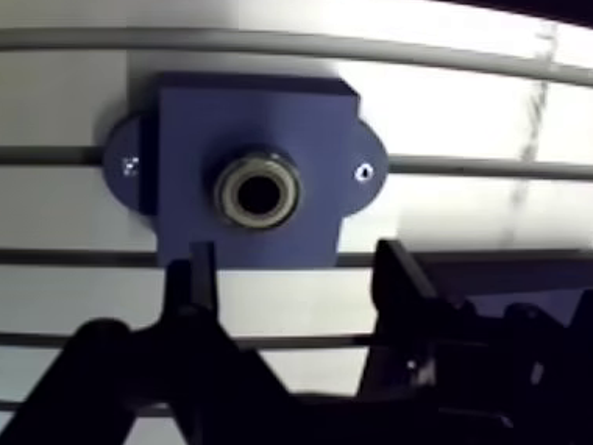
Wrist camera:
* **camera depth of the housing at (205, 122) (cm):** 21.4
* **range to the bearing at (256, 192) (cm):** 22.6
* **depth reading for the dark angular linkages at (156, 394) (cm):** 12.7
